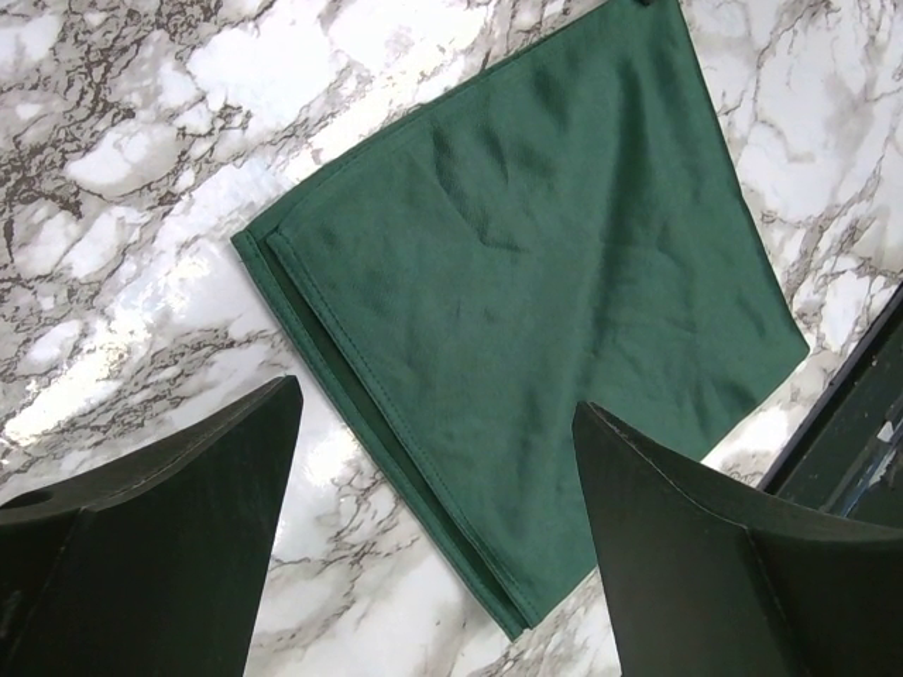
[request] gripper to the cloth at (538,246): go left or go right?
[reply] Right.
[request] Looking at this photo, what's the depth of the cloth at (538,246)?
[reply] 10.7 inches.
